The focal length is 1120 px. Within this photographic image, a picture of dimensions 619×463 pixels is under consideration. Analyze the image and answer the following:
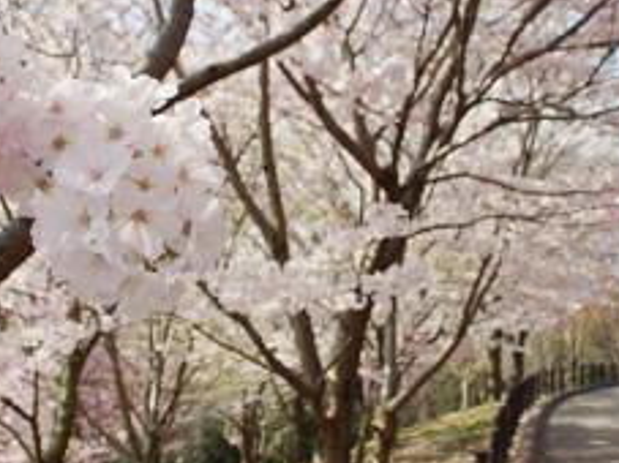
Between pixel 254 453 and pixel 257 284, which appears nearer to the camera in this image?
pixel 257 284

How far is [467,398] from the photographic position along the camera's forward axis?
48132mm

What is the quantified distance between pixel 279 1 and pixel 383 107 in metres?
1.89

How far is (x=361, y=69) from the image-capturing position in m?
10.7

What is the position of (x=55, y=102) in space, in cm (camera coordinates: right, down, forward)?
(-50, -26, 223)

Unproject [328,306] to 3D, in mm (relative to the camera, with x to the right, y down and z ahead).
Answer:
(174, 647, 9799)

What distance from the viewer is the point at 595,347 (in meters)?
61.0

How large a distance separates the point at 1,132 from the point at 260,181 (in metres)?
19.4

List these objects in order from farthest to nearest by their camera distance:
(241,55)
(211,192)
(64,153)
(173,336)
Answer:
(173,336)
(241,55)
(211,192)
(64,153)

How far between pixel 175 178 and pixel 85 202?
0.63ft

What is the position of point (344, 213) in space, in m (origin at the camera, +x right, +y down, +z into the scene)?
(0.57, -0.29, 17.51)

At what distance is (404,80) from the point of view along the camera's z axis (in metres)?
11.5

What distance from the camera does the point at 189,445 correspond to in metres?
37.2

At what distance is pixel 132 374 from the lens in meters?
27.1

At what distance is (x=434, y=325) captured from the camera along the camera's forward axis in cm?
2414

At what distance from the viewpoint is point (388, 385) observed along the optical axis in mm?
15653

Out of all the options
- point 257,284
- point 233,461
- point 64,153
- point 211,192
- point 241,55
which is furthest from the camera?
point 233,461

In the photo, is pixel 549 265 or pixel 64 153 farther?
pixel 549 265

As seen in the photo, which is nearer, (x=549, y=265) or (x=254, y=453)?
(x=549, y=265)

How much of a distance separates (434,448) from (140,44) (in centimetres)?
1131

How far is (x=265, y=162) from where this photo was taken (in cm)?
1025

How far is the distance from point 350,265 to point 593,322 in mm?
46350

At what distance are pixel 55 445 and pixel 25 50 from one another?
11.6 metres
